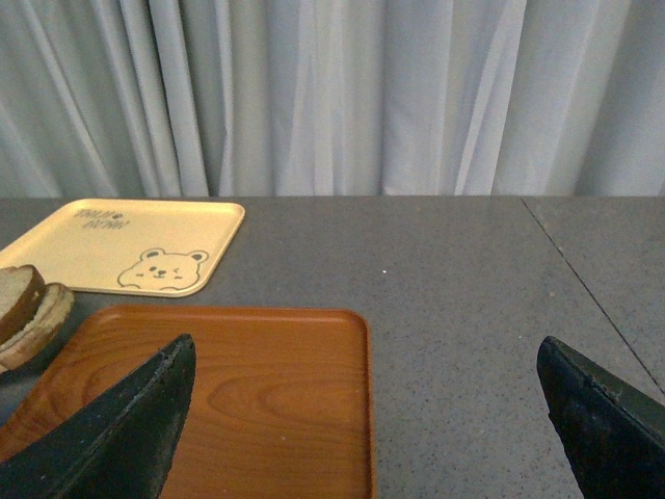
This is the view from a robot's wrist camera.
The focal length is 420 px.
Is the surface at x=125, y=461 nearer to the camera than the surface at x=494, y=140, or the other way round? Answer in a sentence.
Checking the surface at x=494, y=140 against the surface at x=125, y=461, the one with less depth is the surface at x=125, y=461.
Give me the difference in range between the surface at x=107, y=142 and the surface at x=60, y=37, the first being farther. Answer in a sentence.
The surface at x=107, y=142 is farther from the camera than the surface at x=60, y=37 by 3.7 in.
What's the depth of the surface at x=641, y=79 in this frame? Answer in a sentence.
The surface at x=641, y=79 lies at roughly 23.0 in from the camera.
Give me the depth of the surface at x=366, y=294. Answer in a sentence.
Relative to the camera, the surface at x=366, y=294 sits at a depth of 19.1 in.
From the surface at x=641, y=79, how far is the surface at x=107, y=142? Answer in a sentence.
The distance from the surface at x=641, y=79 to the surface at x=107, y=142 is 32.5 in.
